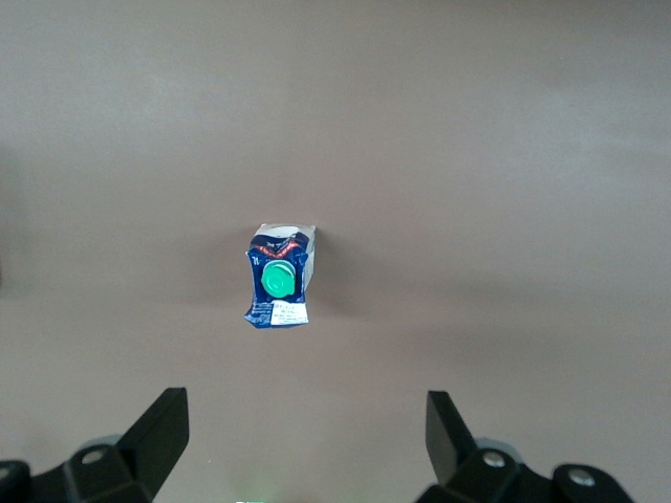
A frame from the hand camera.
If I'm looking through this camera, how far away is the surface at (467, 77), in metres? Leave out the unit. 0.530
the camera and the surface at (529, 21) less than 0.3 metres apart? No
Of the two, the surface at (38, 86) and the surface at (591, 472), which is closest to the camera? surface at (591, 472)
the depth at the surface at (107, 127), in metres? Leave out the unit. 0.535
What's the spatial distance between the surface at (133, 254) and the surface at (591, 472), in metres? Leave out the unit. 0.591
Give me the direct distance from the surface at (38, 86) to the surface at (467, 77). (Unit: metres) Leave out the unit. 0.560
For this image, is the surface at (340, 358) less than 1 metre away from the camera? Yes
